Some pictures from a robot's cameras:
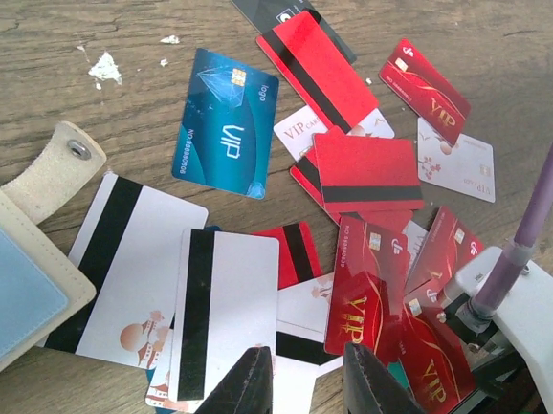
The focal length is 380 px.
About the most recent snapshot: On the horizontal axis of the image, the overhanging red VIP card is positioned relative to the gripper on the right.
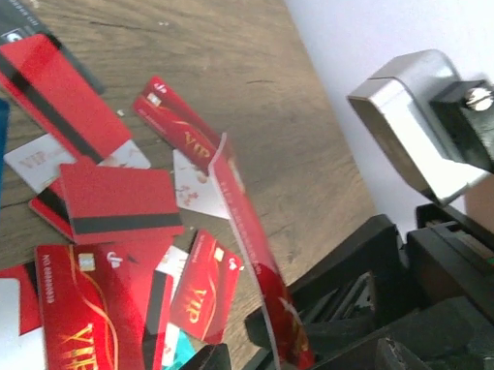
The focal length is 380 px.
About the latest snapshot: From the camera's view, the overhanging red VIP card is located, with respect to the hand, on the left.
